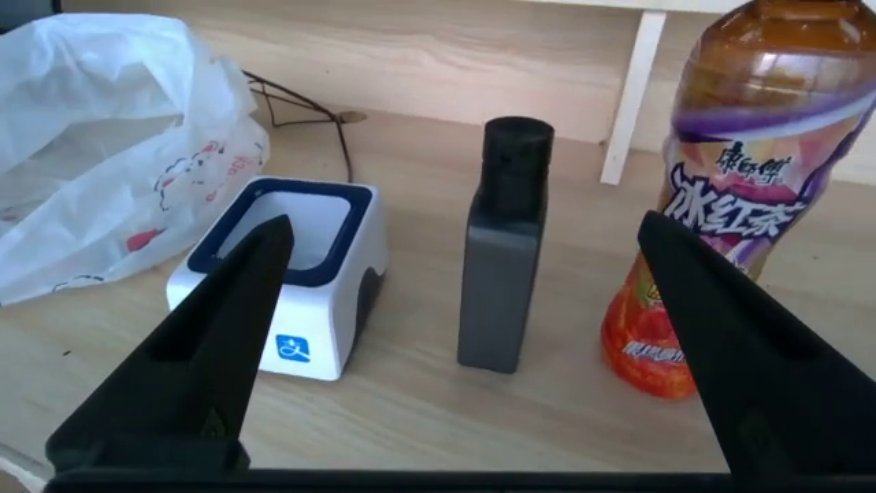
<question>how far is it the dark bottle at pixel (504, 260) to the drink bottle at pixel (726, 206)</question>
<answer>Roughly 0.089 m.</answer>
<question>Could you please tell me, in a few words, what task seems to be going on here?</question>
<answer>Possibly reaching for a tabletop object</answer>
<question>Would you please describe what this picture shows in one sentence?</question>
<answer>An open black gripper faces a light wooden surface holding a white plastic bag, a white and dark blue box-shaped device, a black bottle-like container and a bottle of iced tea with a colourful label.</answer>
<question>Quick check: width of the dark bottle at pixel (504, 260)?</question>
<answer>Just about 0.032 m.</answer>
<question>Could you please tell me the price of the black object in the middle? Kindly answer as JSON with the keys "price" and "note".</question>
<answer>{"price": null, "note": "The price can't be told from the photo."}</answer>
